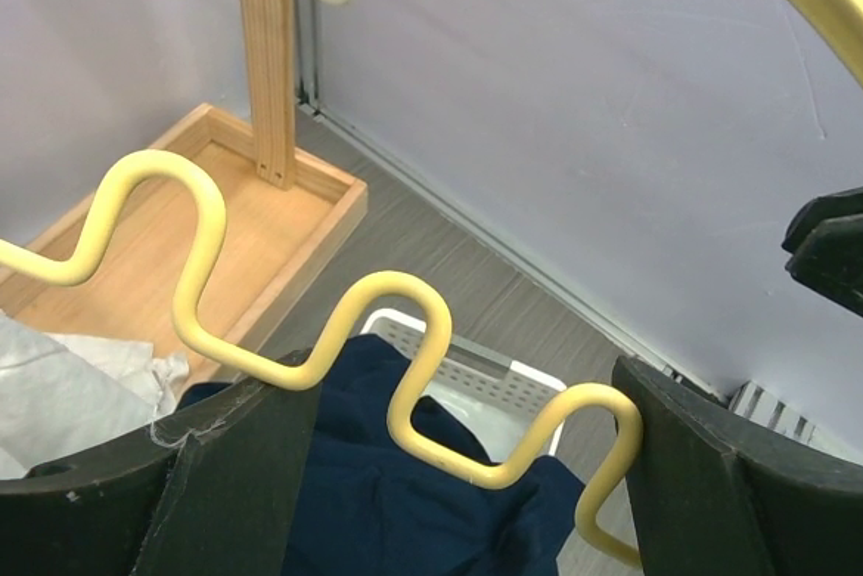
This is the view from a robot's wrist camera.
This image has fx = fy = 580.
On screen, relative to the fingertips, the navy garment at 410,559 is lower.
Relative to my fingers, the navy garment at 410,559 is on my left.
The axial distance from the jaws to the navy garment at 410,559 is 0.026 m.
